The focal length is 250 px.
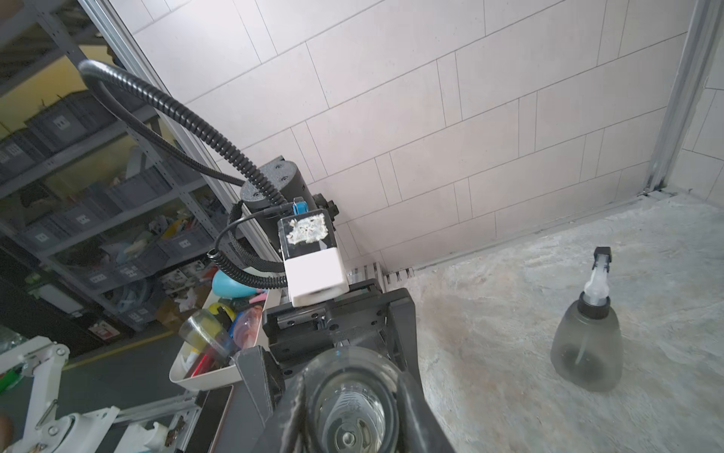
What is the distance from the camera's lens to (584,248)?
0.576 meters

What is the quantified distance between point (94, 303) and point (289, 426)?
349.6 centimetres

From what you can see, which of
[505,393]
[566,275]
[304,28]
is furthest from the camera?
[566,275]

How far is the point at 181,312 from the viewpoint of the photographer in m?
2.148

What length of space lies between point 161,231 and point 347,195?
2335mm

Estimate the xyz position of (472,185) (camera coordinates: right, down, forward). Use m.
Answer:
(0.319, -0.132, 0.662)

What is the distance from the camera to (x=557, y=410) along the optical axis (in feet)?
1.293

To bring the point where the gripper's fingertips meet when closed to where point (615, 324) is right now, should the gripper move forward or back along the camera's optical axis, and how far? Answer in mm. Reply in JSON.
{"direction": "forward", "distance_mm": 250}

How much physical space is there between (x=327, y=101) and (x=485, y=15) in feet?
1.096

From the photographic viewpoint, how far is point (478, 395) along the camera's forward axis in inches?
17.62

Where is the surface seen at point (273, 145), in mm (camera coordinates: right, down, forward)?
(-182, -209, 597)

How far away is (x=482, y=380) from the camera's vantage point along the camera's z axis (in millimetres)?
462

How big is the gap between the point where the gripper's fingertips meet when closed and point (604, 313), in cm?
41.8

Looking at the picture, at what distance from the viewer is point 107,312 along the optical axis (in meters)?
2.516

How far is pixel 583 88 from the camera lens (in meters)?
0.543

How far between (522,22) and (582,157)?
0.344m

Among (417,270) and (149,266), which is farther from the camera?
(149,266)

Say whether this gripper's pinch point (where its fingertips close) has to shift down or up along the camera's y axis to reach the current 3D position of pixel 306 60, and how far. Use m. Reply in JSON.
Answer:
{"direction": "up", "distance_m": 0.387}

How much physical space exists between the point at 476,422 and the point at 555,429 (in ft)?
0.359

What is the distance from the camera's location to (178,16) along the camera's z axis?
0.469m

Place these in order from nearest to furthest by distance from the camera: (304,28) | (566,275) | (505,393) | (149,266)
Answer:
(505,393) < (304,28) < (566,275) < (149,266)

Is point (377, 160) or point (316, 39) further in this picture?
point (377, 160)

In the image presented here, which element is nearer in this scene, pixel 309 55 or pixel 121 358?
pixel 309 55

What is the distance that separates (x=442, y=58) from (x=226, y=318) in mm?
813

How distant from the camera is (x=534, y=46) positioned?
1.648 ft

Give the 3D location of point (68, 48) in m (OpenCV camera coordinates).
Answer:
(-1.532, -0.978, 1.379)

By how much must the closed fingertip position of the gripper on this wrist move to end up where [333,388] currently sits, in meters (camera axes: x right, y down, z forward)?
(-0.006, -0.007, -0.014)
